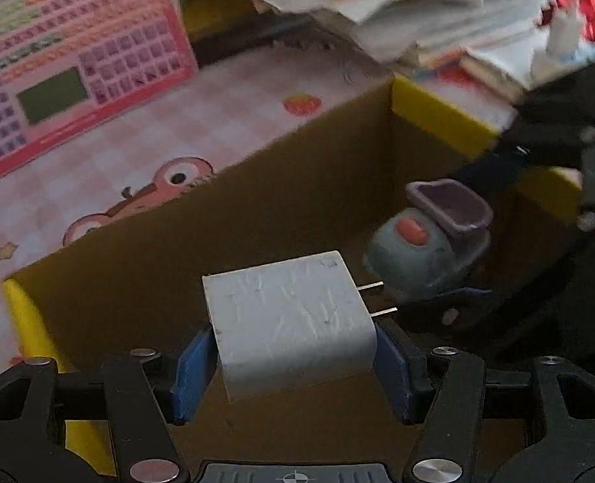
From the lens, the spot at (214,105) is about 47.1 cm away.
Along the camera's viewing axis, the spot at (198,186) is 22.4 cm out.
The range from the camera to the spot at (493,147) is 20.6 cm.
